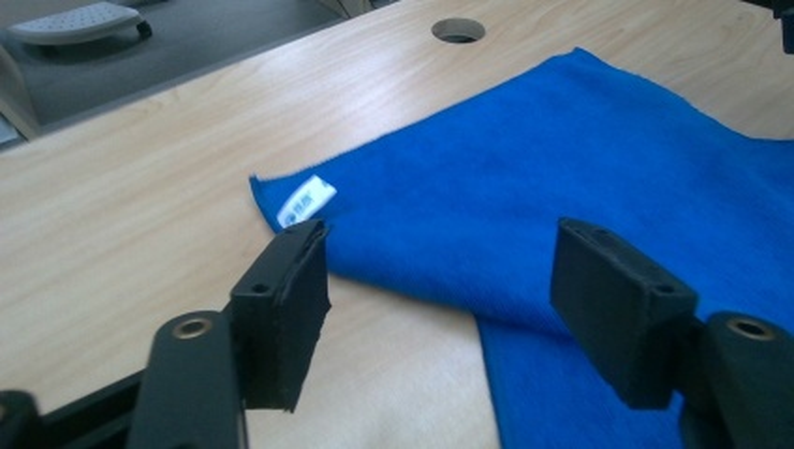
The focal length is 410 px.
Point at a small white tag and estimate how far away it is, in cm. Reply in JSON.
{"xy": [308, 199], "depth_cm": 22.0}
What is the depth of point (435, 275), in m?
0.198
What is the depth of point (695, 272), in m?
0.205
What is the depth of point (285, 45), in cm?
35.9
